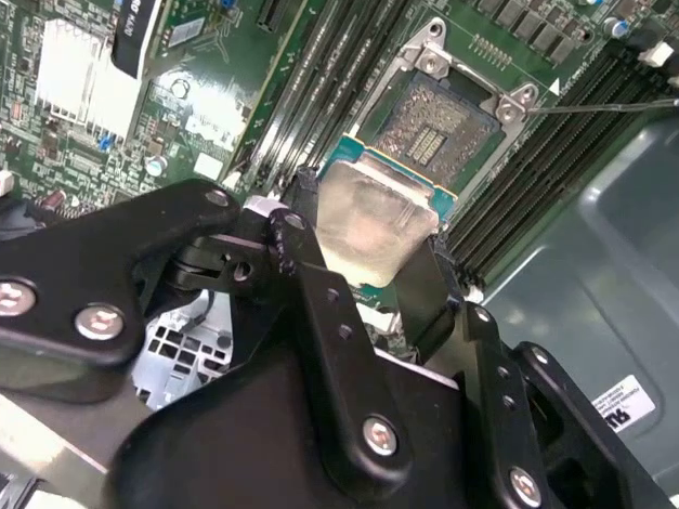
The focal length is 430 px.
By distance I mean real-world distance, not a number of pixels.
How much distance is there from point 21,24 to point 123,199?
9.3 centimetres

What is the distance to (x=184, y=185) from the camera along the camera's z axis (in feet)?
0.331

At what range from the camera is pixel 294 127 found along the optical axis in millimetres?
216

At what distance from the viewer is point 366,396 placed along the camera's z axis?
6.7 cm

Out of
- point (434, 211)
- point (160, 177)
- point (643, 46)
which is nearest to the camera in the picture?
point (434, 211)

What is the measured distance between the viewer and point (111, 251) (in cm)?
7.2

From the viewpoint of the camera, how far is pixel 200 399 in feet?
0.203

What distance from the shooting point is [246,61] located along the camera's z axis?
0.660 feet

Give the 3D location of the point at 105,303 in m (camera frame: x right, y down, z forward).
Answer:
(-0.034, 0.007, 0.063)

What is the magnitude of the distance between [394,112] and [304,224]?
0.121m

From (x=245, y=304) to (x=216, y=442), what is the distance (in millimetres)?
52

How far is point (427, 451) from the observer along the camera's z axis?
0.238ft

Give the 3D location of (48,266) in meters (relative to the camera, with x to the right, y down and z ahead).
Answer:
(-0.043, 0.002, 0.063)

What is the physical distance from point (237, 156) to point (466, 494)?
171mm

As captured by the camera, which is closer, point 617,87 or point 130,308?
point 130,308

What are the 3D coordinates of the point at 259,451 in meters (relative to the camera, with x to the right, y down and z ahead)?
(-0.011, 0.027, 0.059)

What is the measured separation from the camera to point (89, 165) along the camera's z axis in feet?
0.761

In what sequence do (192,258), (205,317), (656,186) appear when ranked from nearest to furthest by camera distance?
(192,258)
(656,186)
(205,317)

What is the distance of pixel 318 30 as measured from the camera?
0.191 meters

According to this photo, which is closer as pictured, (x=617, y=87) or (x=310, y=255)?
(x=310, y=255)

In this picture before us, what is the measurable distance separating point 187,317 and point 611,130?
28.5 cm

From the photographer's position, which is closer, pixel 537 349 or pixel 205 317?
pixel 537 349

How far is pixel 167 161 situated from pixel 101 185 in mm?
43
